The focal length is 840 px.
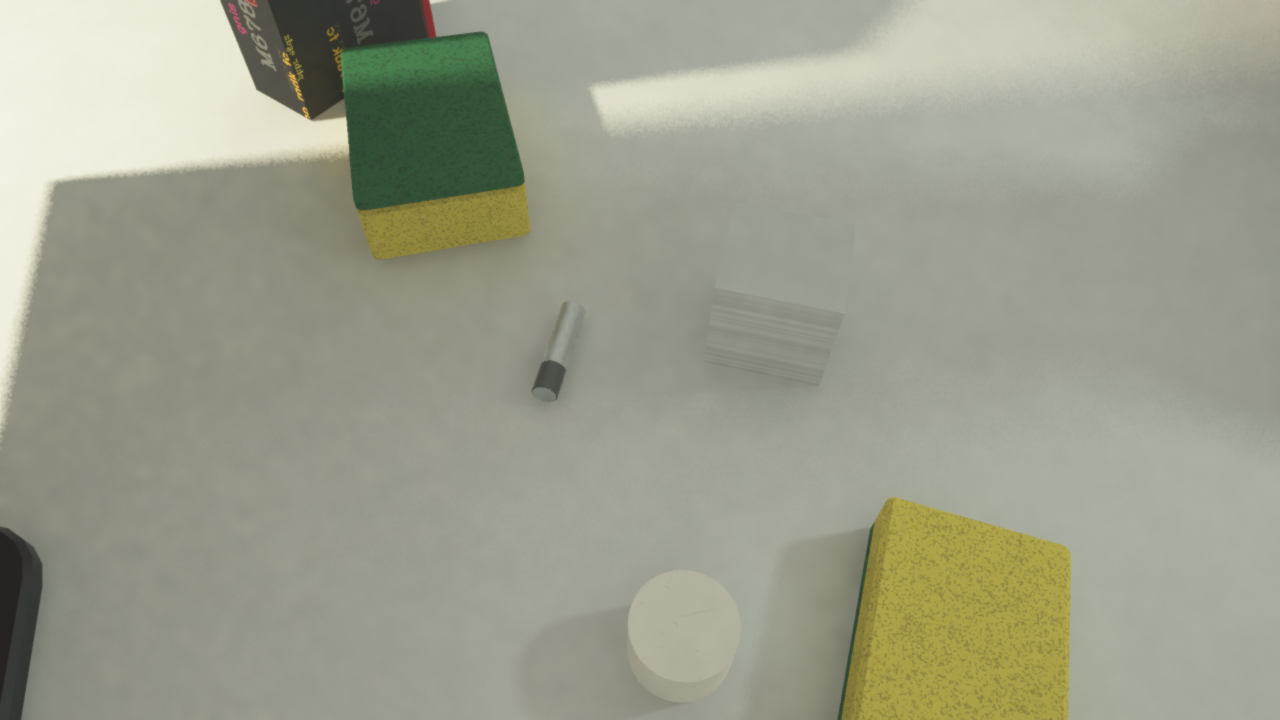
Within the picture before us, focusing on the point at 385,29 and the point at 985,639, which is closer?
the point at 985,639

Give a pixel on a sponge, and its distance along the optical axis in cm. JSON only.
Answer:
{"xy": [431, 145], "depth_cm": 36.2}

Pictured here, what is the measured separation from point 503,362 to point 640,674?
13.7cm

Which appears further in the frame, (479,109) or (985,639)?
(479,109)

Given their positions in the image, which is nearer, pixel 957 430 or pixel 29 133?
pixel 957 430

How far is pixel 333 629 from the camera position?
27.7 centimetres

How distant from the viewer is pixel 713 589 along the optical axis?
0.264 meters

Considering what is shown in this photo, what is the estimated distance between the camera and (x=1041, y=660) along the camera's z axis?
25.1 centimetres

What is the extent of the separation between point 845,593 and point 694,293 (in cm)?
14.1

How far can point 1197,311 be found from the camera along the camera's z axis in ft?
1.199

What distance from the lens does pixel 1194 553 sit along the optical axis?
0.299m

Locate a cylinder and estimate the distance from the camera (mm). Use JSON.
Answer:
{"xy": [682, 635], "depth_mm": 255}

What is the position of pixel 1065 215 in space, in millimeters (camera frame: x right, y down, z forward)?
(201, -68, 399)

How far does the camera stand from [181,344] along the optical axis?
0.343m

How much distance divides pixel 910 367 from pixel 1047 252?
0.100 meters

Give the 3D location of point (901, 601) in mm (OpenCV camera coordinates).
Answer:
(81, 75, 261)

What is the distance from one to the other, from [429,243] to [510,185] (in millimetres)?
46

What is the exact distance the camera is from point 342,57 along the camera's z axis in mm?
397

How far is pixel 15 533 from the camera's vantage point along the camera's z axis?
0.285 meters
